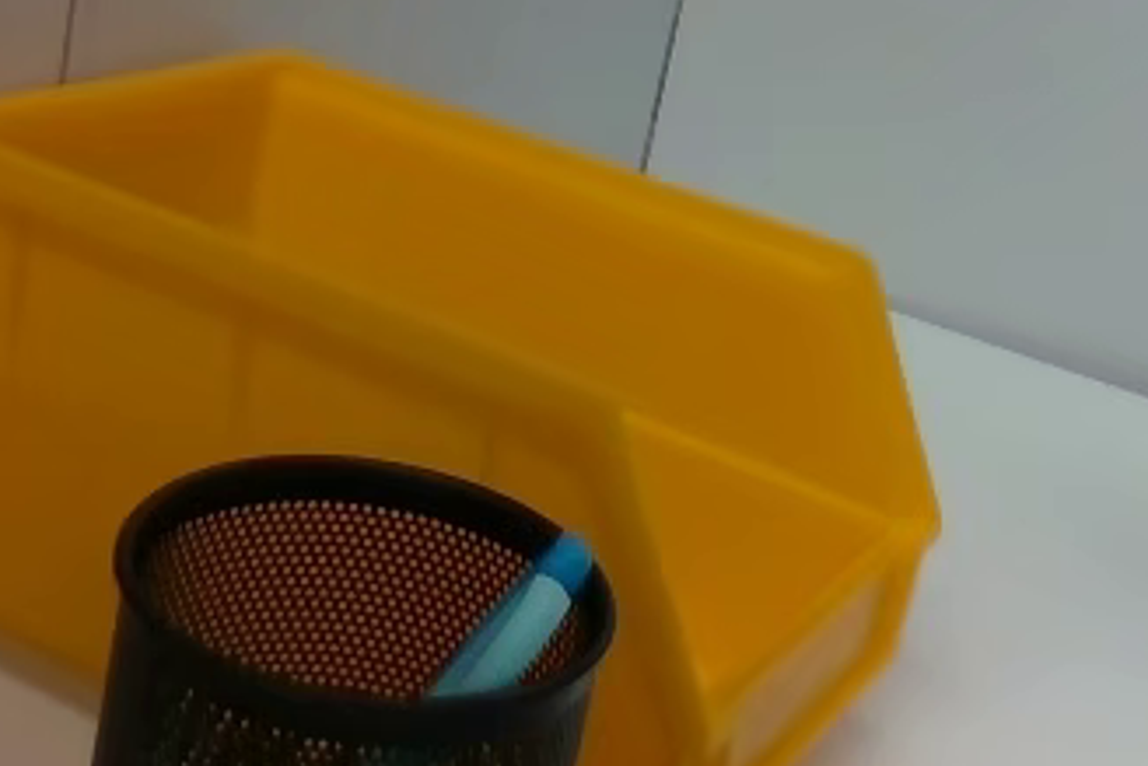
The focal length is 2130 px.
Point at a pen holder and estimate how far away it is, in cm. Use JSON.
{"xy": [299, 596], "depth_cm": 39.0}
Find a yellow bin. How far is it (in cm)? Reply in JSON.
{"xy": [236, 257], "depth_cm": 44.2}
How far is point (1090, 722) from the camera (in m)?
0.579
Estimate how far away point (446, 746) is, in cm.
32.0
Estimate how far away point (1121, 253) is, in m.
0.858
